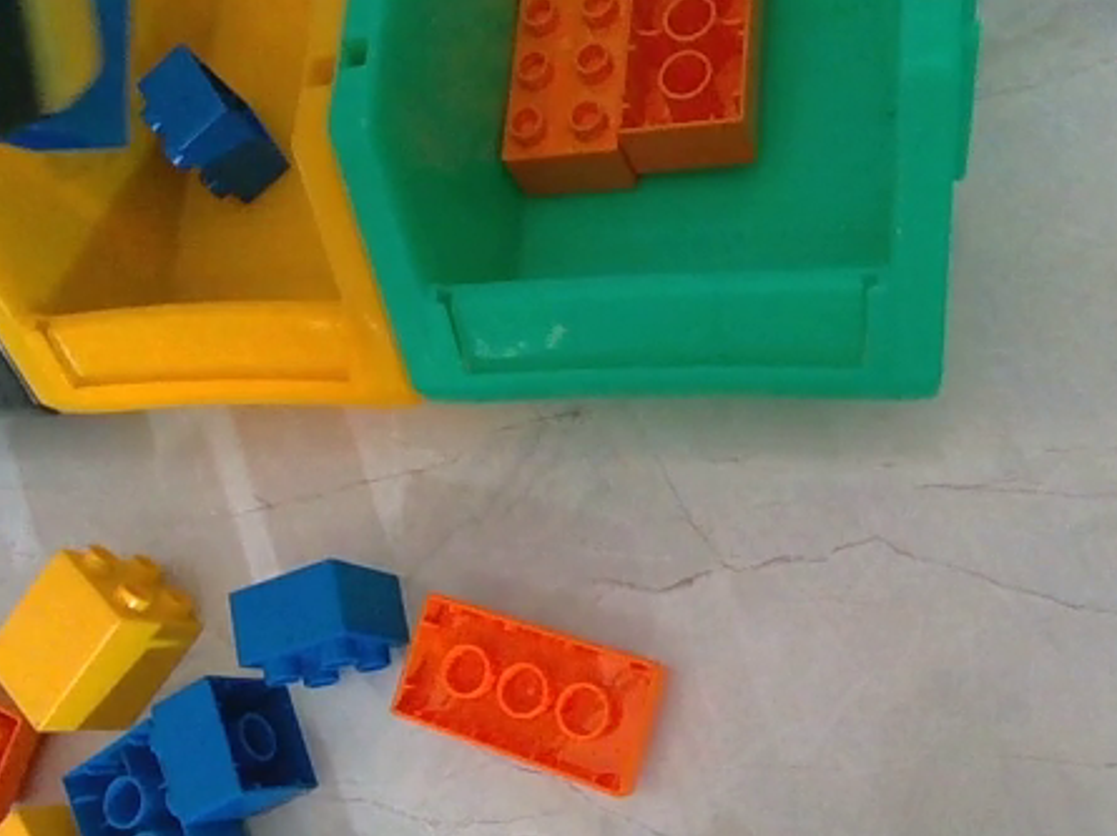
camera to the green bin at <663, 337> distance pls
[mm] Answer: 212 millimetres
camera to the bare counter at <1065, 598> distance pls
[mm] Answer: 213 millimetres
camera to the yellow brick at <89, 636> distance pls
[mm] Answer: 259 millimetres
camera to the orange plate at <525, 694> distance pls
[mm] Answer: 240 millimetres
How far is it from the green bin at <663, 337> over to the orange plate at <525, 694>? [mm] Answer: 92 millimetres
I'd like to know the width of the orange plate at <525, 694>. [mm] Answer: 31 millimetres
